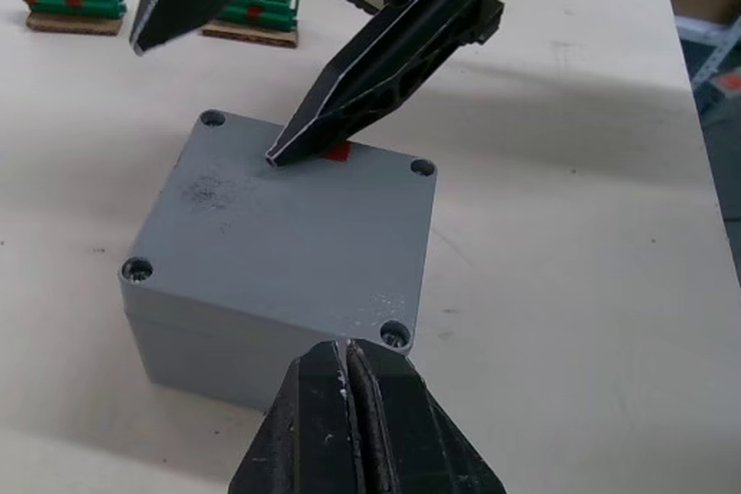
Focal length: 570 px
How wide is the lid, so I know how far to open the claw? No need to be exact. The real-world width of the lid is close to 7 centimetres.
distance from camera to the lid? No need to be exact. The z-distance from the camera to the lid is 15 centimetres.
